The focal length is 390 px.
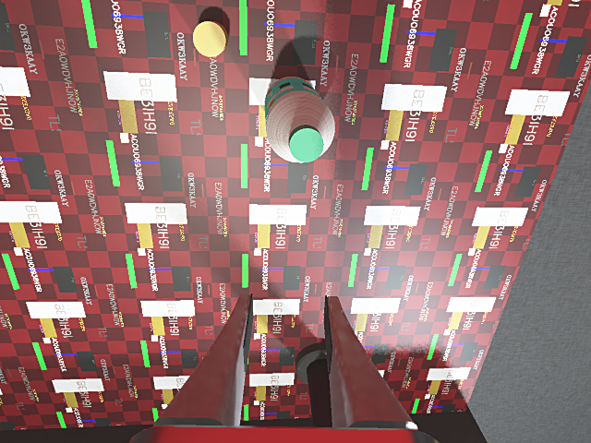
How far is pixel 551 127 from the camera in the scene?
53.8 centimetres

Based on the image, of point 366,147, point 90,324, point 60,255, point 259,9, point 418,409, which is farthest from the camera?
point 418,409

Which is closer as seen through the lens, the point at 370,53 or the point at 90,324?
the point at 370,53

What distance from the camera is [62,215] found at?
1.764ft

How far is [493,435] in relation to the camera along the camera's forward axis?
2.195m

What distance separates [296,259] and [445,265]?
24.2cm

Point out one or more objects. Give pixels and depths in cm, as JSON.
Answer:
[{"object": "bottle", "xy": [297, 120], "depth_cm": 35.2}, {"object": "cylinder", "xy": [210, 38], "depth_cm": 41.7}]

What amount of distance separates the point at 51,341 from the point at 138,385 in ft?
0.543

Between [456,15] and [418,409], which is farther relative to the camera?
[418,409]

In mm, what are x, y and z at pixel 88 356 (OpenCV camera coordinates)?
(-349, 228, 659)

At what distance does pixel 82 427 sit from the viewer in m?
0.736

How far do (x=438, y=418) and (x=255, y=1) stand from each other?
80.9 cm

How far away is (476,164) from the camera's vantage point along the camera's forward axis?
554 mm

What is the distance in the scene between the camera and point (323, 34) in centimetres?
46.0

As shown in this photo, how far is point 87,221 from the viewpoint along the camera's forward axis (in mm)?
545

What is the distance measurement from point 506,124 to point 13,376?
0.871m

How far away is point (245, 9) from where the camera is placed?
1.449ft

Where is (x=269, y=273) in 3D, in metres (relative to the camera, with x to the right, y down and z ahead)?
(-0.041, 0.081, 0.611)
